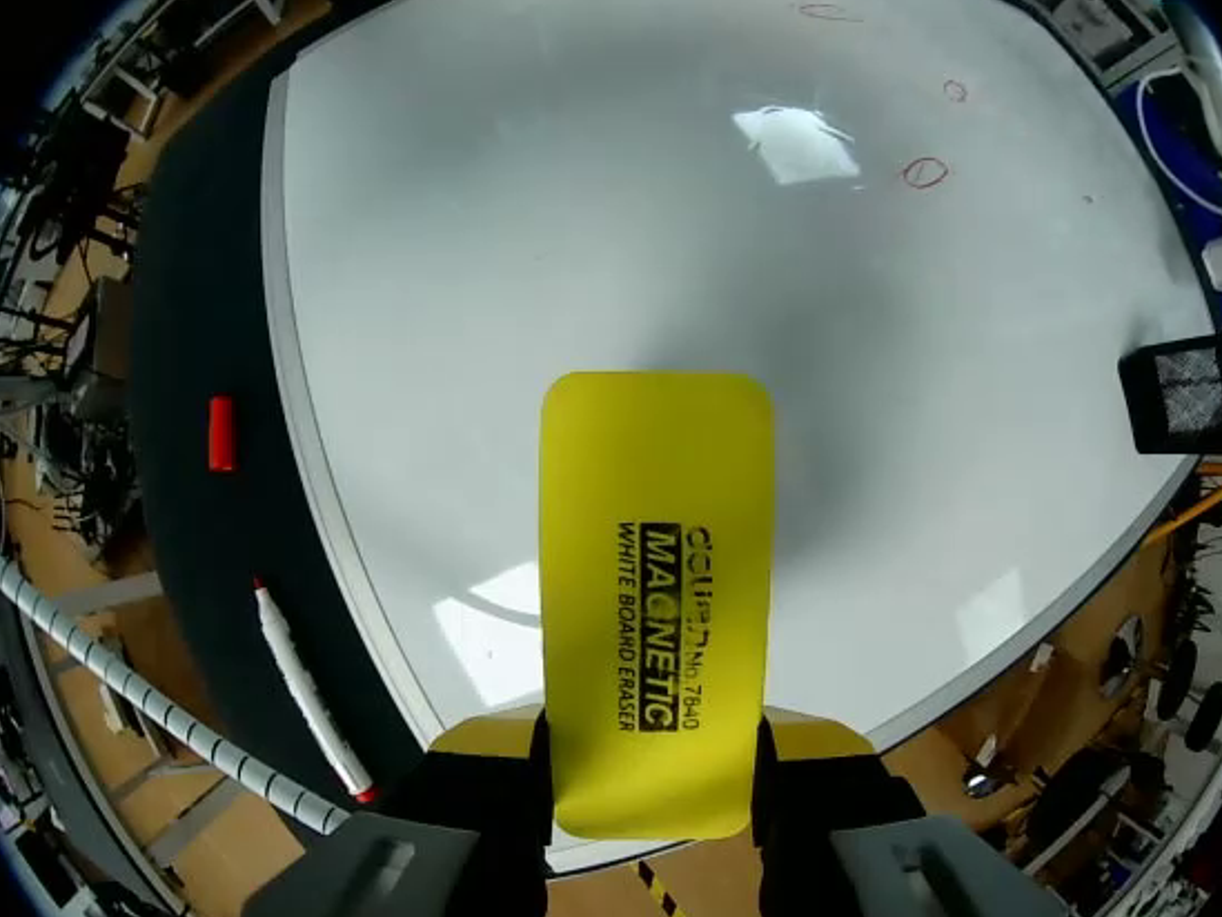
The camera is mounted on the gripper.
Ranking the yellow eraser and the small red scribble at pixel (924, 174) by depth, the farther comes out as the small red scribble.
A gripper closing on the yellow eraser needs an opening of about 4.3 cm.
